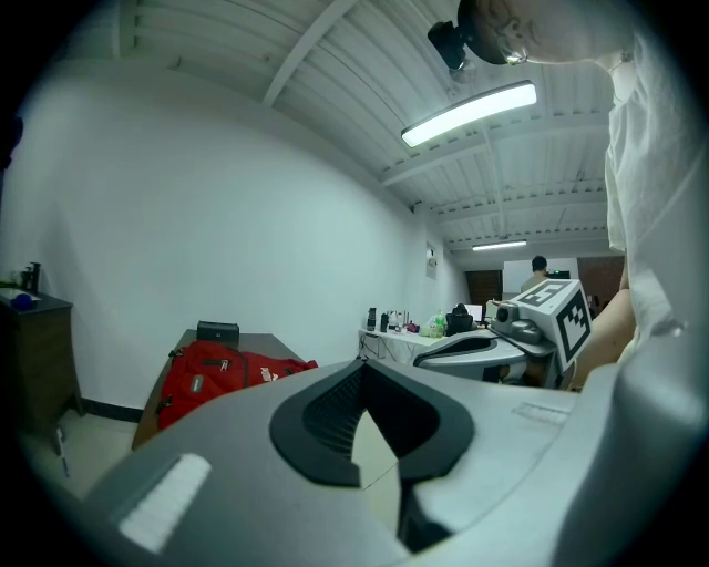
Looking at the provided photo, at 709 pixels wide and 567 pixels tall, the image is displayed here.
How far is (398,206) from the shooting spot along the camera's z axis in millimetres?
2451

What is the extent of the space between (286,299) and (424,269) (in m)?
2.041

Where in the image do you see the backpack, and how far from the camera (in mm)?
(216, 371), 317 mm

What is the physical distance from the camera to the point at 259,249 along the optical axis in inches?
44.03

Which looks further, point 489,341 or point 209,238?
point 209,238

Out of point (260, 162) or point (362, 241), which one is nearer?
point (260, 162)

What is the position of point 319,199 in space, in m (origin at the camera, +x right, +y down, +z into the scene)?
(-0.356, -0.785, 1.465)

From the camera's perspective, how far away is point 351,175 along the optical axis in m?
1.764

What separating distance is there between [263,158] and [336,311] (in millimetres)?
1503

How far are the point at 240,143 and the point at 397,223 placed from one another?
2.119 metres

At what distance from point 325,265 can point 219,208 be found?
3.142 feet

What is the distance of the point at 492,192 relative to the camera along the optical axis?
2.056 meters

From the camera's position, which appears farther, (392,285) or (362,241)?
(392,285)

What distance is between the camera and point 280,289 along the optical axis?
4.039ft

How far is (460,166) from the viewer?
69.05 inches

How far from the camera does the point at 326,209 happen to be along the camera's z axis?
151.9 centimetres

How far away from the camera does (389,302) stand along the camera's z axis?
2204 mm

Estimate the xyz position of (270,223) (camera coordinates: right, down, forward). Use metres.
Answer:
(-0.665, -0.461, 1.165)
